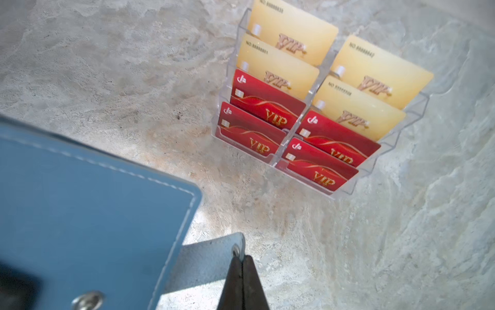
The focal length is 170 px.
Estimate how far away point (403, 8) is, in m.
0.325
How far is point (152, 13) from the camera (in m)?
0.289
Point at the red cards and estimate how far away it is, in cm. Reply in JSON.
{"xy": [251, 134], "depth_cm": 22.7}
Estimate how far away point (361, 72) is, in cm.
17.7
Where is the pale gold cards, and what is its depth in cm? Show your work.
Pixel: (369, 72)
Opposite edges: (338, 54), (418, 92)
Size in the image = sqrt((418 - 338)**2 + (92 - 54)**2) = 89 px
Real size ~ 8.6 cm
Depth = focal length * real size / size in the image = 170 * 8.6 / 89 = 16.4 cm
